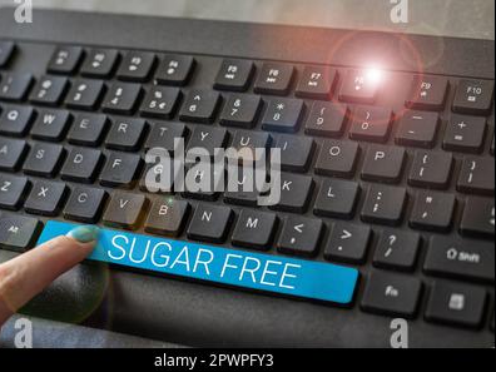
The blue highlighted key at (221, 266) has a depth from the camera of forty-two centimetres.
The distance from point (303, 112) to the blue highlighted key at (221, 266) is seven centimetres.
The depth of point (408, 31) is forty-six centimetres.
In this image, the depth of point (303, 112) is roughly forty-four centimetres.
The distance from the camera to point (48, 114) is forty-eight centimetres.
From where the picture was taken, point (331, 36) is about forty-six centimetres away.
